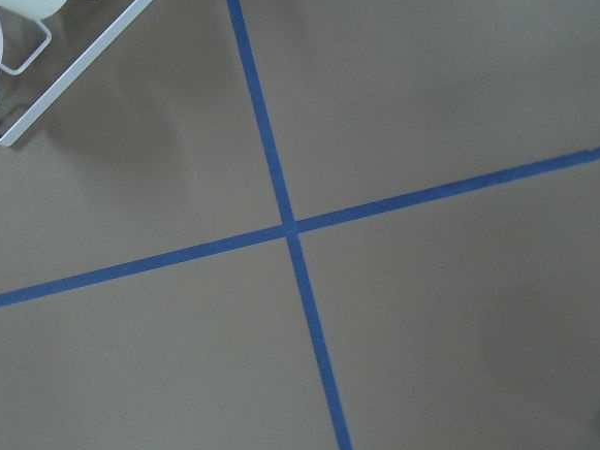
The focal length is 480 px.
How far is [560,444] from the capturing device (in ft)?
1.143

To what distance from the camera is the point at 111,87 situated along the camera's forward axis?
1.248ft

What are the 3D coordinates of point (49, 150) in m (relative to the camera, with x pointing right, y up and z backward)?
(-0.200, 0.060, -0.380)

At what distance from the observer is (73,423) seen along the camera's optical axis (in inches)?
14.44

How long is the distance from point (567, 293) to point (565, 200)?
0.225ft

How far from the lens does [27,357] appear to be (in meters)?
0.371

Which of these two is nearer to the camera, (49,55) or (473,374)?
(473,374)

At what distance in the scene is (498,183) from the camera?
362 mm

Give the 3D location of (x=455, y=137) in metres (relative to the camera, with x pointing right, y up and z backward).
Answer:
(0.118, 0.066, -0.366)

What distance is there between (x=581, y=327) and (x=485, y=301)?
71 millimetres

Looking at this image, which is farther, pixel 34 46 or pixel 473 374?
pixel 34 46

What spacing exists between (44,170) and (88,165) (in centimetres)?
3.6

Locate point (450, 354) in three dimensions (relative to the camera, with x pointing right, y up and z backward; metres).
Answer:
(0.112, -0.096, -0.356)

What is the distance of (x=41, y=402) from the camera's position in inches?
14.52

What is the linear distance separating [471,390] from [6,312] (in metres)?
0.362

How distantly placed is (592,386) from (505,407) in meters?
0.064

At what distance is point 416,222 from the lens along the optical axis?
36.3cm

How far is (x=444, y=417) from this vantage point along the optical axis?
354 millimetres

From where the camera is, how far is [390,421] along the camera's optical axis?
355mm

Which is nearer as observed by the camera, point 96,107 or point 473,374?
point 473,374
